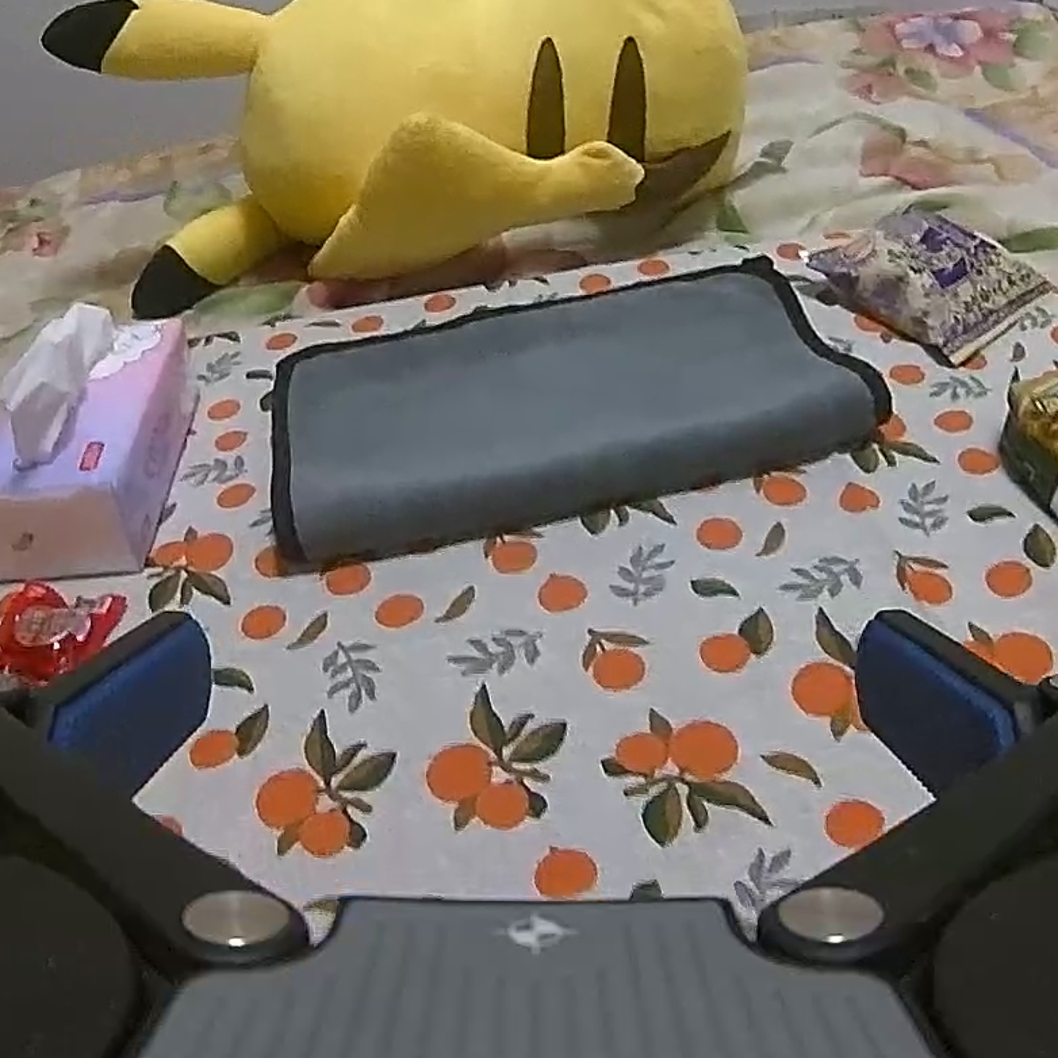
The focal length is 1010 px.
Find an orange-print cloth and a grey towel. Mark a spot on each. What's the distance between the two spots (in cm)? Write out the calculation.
Orange-print cloth: pixel (616, 700), depth ≈ 37.4 cm
Grey towel: pixel (503, 418), depth ≈ 51.5 cm
Gap in the image plane ≈ 11.5 cm
Depth gap = 51.5 - 37.4 = 14.1 cm
Total distance = √(gap in the image plane² + depth gap²) = √(11.5² + 14.1²) = 18.2 cm
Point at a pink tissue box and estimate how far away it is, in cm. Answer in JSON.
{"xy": [83, 510], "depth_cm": 43.8}
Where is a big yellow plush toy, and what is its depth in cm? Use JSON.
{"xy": [474, 52], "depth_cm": 69.1}
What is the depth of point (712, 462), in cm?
47.6
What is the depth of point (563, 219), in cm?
77.5
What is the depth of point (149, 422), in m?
0.486
